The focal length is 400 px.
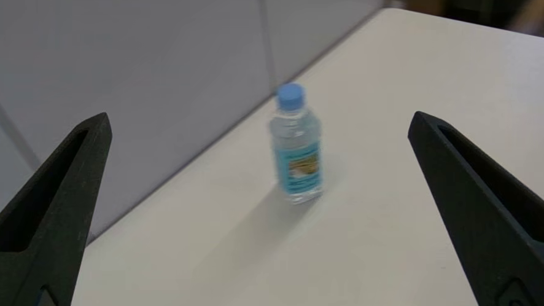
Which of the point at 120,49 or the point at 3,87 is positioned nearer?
the point at 3,87

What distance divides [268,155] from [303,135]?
172mm

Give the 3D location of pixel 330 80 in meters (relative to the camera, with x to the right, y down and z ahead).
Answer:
(0.107, -0.138, 0.758)

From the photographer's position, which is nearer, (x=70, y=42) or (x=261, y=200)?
(x=70, y=42)

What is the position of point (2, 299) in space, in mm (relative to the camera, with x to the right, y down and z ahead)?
(-43, 24, 60)

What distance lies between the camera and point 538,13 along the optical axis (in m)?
1.73

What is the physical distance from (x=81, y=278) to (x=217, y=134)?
11.93 inches

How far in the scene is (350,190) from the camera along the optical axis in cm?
56.9

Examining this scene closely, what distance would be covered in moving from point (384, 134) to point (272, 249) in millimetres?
261

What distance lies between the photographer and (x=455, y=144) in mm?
109

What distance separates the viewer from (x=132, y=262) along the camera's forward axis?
52.7 cm

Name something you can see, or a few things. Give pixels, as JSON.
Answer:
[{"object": "soda water", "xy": [297, 147]}]

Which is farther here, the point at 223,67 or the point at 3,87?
the point at 223,67

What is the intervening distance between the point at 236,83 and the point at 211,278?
12.37 inches

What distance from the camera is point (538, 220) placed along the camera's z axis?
8.6 cm

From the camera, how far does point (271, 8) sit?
2.086ft

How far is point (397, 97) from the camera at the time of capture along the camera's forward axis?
2.285 feet

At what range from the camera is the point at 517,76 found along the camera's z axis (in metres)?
0.69
